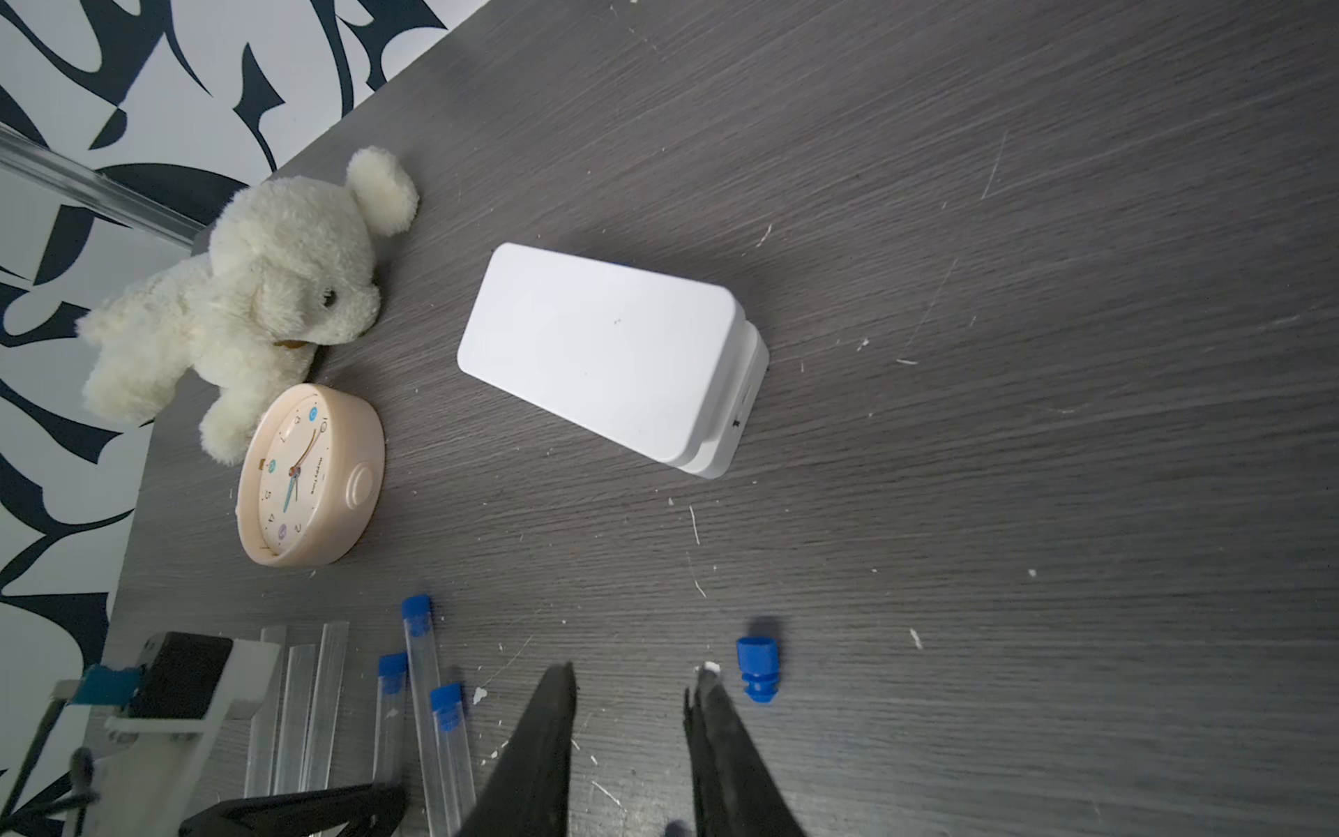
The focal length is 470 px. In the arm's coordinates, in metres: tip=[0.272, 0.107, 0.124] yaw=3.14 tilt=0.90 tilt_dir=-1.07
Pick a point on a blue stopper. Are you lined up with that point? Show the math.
Blue stopper: at (760, 658)
Going straight down, the gripper lands at: (797, 630)
Error right in the picture ≈ -0.011 m
Error up in the picture ≈ -0.008 m
Picture right, in the arm's axes = (cos(yaw), sin(yaw)) = (cos(3.14), sin(3.14)) = (-1.000, 0.002)
Picture up, in the arm's axes = (-sin(yaw), cos(yaw)) = (-0.002, -1.000)
Move = error right × picture right + error up × picture up = -0.011 × (-1.000, 0.002) + (-0.008) × (-0.002, -1.000) = (0.011, 0.008) m
New position = tip + move = (0.272, 0.107) + (0.011, 0.008) = (0.283, 0.115) m
Distance to move = √(0.011² + 0.008²) = 0.014 m
Lined up (within 0.02 m)? 0.014 < 0.02, so yes
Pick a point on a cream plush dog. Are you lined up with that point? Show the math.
Cream plush dog: at (239, 312)
Going straight down, the gripper lands at: (797, 630)
Error right in the picture ≈ -0.310 m
Error up in the picture ≈ 0.169 m
Picture right, in the arm's axes = (cos(yaw), sin(yaw)) = (cos(3.14), sin(3.14)) = (-1.000, 0.002)
Picture up, in the arm's axes = (-sin(yaw), cos(yaw)) = (-0.002, -1.000)
Move = error right × picture right + error up × picture up = -0.310 × (-1.000, 0.002) + 0.169 × (-0.002, -1.000) = (0.310, -0.170) m
New position = tip + move = (0.272, 0.107) + (0.310, -0.170) = (0.582, -0.063) m
Distance to move = √(0.310² + (-0.170)²) = 0.354 m
Lined up (within 0.02 m)? 0.354 ≥ 0.02, so no
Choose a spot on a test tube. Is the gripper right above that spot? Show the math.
Test tube: at (439, 794)
Going straight down, the gripper lands at: (797, 630)
Error right in the picture ≈ -0.196 m
Error up in the picture ≈ -0.088 m
Picture right, in the arm's axes = (cos(yaw), sin(yaw)) = (cos(3.14), sin(3.14)) = (-1.000, 0.002)
Picture up, in the arm's axes = (-sin(yaw), cos(yaw)) = (-0.002, -1.000)
Move = error right × picture right + error up × picture up = -0.196 × (-1.000, 0.002) + (-0.088) × (-0.002, -1.000) = (0.196, 0.088) m
New position = tip + move = (0.272, 0.107) + (0.196, 0.088) = (0.468, 0.195) m
Distance to move = √(0.196² + 0.088²) = 0.215 m
Lined up (within 0.02 m)? 0.215 ≥ 0.02, so no
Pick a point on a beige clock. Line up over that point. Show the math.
Beige clock: at (309, 489)
Going straight down, the gripper lands at: (797, 630)
Error right in the picture ≈ -0.310 m
Error up in the picture ≈ 0.071 m
Picture right, in the arm's axes = (cos(yaw), sin(yaw)) = (cos(3.14), sin(3.14)) = (-1.000, 0.002)
Picture up, in the arm's axes = (-sin(yaw), cos(yaw)) = (-0.002, -1.000)
Move = error right × picture right + error up × picture up = -0.310 × (-1.000, 0.002) + 0.071 × (-0.002, -1.000) = (0.310, -0.072) m
New position = tip + move = (0.272, 0.107) + (0.310, -0.072) = (0.582, 0.035) m
Distance to move = √(0.310² + (-0.072)²) = 0.318 m
Lined up to begin with (within 0.02 m)? 0.318 ≥ 0.02, so no
